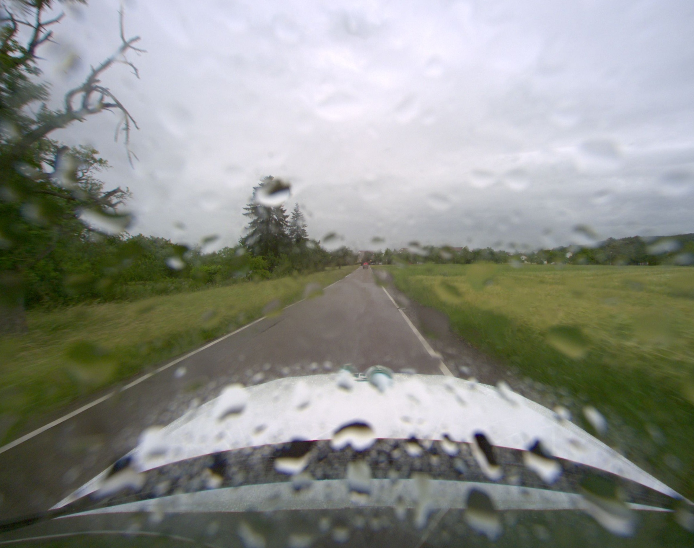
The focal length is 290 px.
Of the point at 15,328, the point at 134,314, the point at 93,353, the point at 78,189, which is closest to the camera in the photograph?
the point at 93,353

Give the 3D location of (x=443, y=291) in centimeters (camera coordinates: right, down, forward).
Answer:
(336, 58, 977)

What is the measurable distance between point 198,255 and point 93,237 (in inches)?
2221

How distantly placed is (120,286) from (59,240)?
11.3 meters

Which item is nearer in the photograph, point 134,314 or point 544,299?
point 544,299

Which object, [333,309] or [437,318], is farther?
[333,309]

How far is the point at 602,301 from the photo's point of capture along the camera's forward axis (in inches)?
262

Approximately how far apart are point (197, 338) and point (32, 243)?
4010 mm

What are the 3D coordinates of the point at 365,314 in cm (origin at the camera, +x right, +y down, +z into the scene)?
(58, 124, 894)

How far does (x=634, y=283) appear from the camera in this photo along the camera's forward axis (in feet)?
33.1

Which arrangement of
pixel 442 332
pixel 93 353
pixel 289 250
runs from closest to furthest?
1. pixel 93 353
2. pixel 442 332
3. pixel 289 250

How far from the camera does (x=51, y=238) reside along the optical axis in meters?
8.00

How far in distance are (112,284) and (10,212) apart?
1011 cm

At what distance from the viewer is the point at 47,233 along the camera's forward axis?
6.56m

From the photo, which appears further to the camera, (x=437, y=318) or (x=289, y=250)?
(x=289, y=250)

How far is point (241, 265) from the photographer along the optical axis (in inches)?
1510

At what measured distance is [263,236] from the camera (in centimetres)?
5405

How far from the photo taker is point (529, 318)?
4470mm

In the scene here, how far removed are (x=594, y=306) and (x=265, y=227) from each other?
166ft

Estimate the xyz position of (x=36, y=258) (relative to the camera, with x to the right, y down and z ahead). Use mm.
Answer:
(-6755, -357, 6628)

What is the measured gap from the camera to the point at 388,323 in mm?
7362

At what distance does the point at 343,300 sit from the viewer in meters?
12.7

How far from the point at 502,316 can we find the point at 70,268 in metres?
16.9
